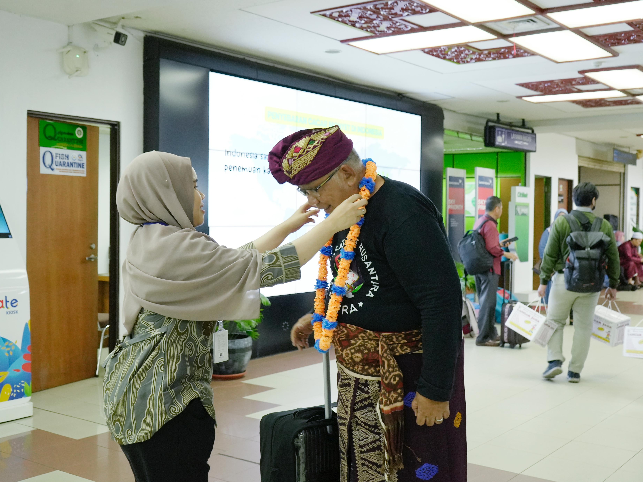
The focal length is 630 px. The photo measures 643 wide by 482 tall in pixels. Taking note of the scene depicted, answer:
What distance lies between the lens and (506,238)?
10105 millimetres

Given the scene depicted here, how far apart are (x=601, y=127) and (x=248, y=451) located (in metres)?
10.1

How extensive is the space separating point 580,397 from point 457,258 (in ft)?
15.9

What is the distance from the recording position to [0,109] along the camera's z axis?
475cm

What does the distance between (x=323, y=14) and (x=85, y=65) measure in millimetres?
1985

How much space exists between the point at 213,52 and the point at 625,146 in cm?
1340

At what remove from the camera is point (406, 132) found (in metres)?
8.90

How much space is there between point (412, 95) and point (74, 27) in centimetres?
502

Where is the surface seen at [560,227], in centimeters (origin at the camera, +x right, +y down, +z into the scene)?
(205, -11, 539)

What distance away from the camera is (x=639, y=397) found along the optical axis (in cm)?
512

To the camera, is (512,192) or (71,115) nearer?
(71,115)

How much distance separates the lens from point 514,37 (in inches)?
229

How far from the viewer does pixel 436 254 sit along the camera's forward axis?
1743 millimetres

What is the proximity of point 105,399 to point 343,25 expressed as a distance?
4494 millimetres

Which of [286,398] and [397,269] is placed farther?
[286,398]

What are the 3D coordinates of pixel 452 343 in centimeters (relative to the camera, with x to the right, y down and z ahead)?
(36, 28, 173)

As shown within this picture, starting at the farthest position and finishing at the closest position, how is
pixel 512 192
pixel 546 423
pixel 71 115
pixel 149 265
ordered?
pixel 512 192
pixel 71 115
pixel 546 423
pixel 149 265

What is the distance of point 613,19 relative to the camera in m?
5.12

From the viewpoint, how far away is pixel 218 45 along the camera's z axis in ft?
20.7

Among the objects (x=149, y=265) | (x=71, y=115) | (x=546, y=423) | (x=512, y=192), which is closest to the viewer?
(x=149, y=265)

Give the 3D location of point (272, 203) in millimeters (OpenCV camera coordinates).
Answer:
(-525, -404, 6782)

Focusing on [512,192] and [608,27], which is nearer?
[608,27]

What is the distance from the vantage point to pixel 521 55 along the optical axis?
6.64m
